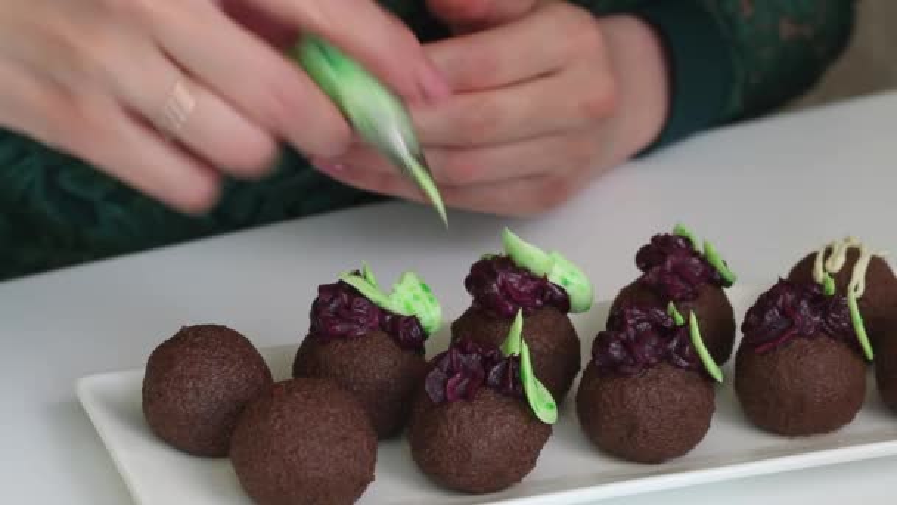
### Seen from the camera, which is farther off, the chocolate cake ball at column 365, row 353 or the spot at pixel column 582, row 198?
spot at pixel column 582, row 198

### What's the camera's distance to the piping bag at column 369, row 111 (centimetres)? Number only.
63.4

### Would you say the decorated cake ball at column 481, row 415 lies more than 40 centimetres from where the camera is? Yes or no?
yes

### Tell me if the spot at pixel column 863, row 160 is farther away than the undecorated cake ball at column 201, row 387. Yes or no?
yes

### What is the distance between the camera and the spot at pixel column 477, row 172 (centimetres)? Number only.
79.4

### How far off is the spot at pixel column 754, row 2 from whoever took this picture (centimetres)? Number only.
94.4

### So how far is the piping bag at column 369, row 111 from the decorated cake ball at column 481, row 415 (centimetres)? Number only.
10.4

